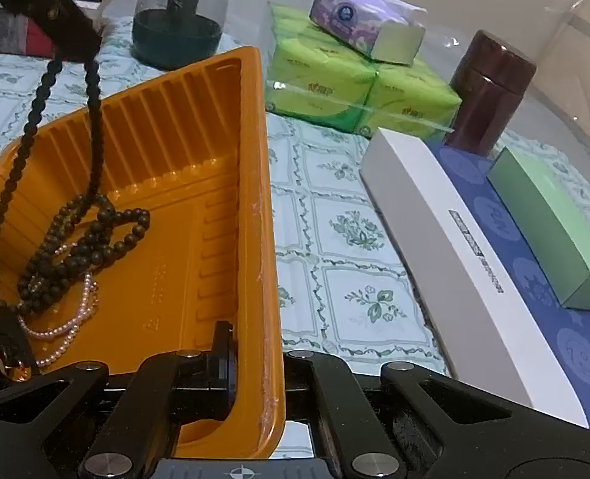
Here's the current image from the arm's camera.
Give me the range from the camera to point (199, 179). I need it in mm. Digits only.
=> 293
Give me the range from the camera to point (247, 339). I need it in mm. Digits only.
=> 105
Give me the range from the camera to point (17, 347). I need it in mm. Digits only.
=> 176
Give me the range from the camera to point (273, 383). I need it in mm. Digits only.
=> 93
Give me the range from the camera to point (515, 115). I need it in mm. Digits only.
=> 1001
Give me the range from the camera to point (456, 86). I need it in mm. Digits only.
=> 623
